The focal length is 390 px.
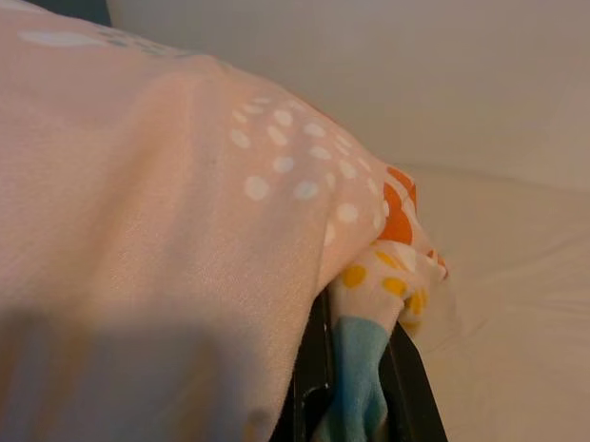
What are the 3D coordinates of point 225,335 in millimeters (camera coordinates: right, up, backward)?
(-11, -19, -63)

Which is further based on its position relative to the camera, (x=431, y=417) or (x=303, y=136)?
(x=303, y=136)

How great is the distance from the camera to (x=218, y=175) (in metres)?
0.078

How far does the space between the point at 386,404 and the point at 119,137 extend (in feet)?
0.219

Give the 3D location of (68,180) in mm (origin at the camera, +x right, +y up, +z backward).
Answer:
(-38, 7, -65)

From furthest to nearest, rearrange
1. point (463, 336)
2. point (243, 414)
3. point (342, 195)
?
point (463, 336)
point (342, 195)
point (243, 414)

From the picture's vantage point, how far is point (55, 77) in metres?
0.080

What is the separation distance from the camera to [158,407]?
6.2 cm

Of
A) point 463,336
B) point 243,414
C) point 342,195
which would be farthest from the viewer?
point 463,336

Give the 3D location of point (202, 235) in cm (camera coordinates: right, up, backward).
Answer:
(-1.7, -0.3, -6.9)

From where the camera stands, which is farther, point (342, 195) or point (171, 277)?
point (342, 195)

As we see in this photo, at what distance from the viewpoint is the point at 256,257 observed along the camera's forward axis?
0.069 metres

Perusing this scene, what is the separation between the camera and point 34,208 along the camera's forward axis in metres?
0.062

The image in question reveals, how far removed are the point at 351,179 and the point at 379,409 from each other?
0.187ft

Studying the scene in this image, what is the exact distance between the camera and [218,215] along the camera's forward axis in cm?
7.2

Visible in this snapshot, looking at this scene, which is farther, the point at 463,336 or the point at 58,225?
the point at 463,336

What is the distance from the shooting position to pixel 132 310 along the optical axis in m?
0.064

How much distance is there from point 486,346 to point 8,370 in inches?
22.43

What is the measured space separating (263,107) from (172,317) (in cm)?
6.8

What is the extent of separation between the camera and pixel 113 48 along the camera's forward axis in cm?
10.3

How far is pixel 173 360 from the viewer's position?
6.3cm

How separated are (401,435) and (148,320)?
0.045 m
